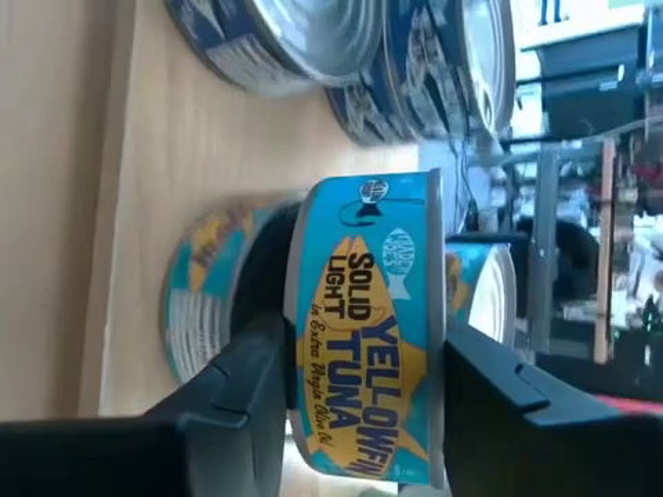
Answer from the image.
I'd like to know which is nearer the camera: the tin at [368, 329] or the spot at pixel [656, 79]. Answer: tin at [368, 329]
Need to know the nearer one: the spot at pixel [218, 271] or the spot at pixel [654, 247]. Answer: spot at pixel [218, 271]
What's the z-distance of the spot at pixel [549, 323] from the camera in meters? Number only. Answer: 2.56
What's the camera depth reading for the spot at pixel [129, 72] in meters? Number only. Answer: 0.12
Tell which is farther away: the spot at pixel [333, 459] or the spot at pixel [532, 303]. Answer: spot at pixel [532, 303]
